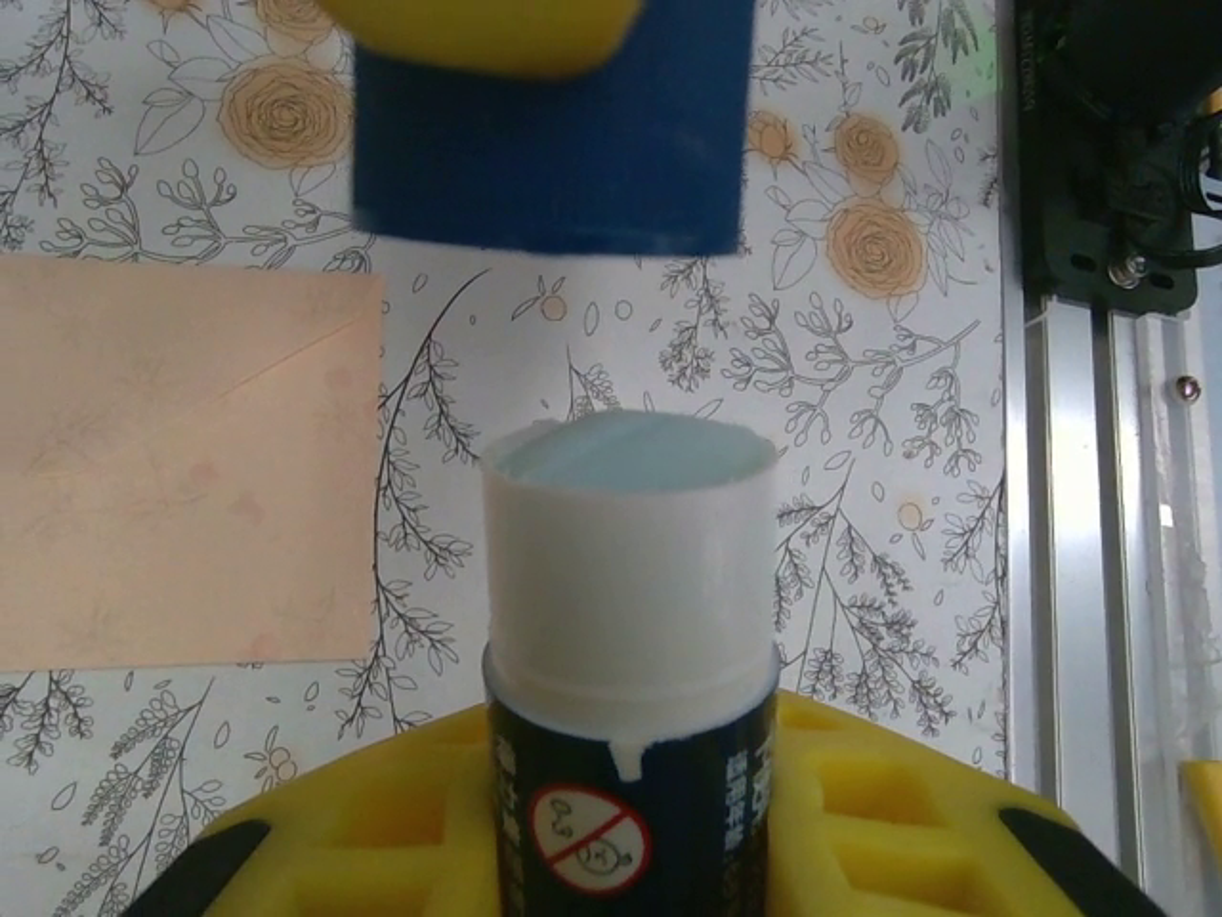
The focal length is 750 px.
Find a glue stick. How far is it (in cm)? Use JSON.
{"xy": [631, 660], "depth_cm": 5.3}
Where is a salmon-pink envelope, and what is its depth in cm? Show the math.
Pixel: (188, 409)
Opposite edges: (190, 268), (190, 661)
Size in pixels = 661 - 268 = 393 px
True size ≈ 11.0 cm
Distance from the camera = focal length × true size / size in pixels = 750 × 11.0 / 393 = 21.0 cm
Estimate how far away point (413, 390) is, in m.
0.22
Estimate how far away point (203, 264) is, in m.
0.21
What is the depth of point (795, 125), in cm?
27.1
